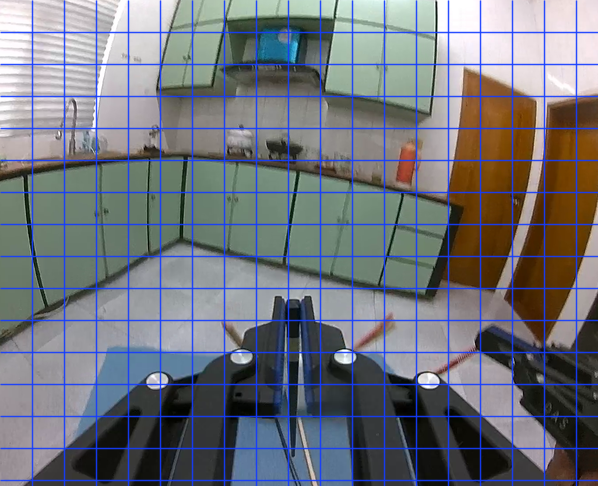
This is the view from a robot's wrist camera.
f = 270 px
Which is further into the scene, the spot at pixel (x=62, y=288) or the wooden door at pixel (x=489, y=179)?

Checking the spot at pixel (x=62, y=288) against the wooden door at pixel (x=489, y=179), the farther from the camera turns out to be the wooden door at pixel (x=489, y=179).

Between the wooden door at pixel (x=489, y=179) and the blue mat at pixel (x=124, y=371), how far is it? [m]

The estimated distance from the wooden door at pixel (x=489, y=179) to the blue mat at pixel (x=124, y=371) is 2.74 m.

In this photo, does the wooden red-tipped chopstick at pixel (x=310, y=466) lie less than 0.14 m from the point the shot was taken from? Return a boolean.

False

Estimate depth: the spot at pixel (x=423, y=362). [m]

Relative to the camera, the spot at pixel (x=423, y=362) sits at a depth of 1.24 m.

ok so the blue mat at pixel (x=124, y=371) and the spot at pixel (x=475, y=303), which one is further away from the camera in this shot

Out of the blue mat at pixel (x=124, y=371) and the spot at pixel (x=475, y=303), the one further from the camera is the spot at pixel (x=475, y=303).

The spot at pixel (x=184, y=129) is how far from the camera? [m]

Along the camera's viewing axis, the spot at pixel (x=184, y=129) is 2.46 m out.

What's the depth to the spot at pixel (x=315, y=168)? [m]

The estimated depth of the spot at pixel (x=315, y=168) from the camera is 1.86 m.

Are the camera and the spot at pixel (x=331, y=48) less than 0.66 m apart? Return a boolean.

False

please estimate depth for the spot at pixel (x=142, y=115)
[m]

From the look of it, the spot at pixel (x=142, y=115) is 1.90 m from the camera.

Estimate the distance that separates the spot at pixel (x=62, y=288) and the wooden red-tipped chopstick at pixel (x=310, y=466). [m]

The distance separating the spot at pixel (x=62, y=288) and the wooden red-tipped chopstick at pixel (x=310, y=466) is roughly 1.48 m.

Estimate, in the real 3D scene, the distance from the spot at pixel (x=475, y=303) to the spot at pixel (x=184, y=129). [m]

The spot at pixel (x=184, y=129) lies at a distance from the spot at pixel (x=475, y=303) of about 3.27 m.

